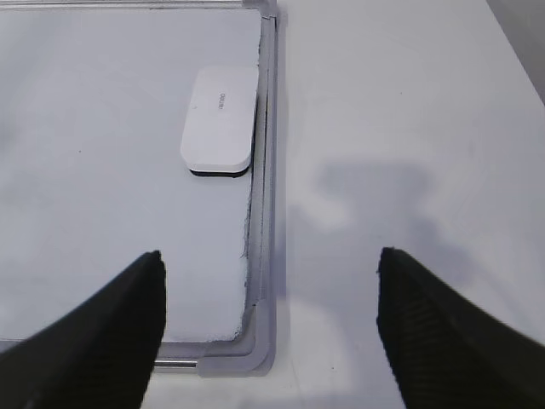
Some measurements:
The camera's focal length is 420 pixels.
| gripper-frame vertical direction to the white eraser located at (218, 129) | down |
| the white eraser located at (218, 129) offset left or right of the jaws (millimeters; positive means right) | -42 |
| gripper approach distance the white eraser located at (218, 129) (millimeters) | 263 |
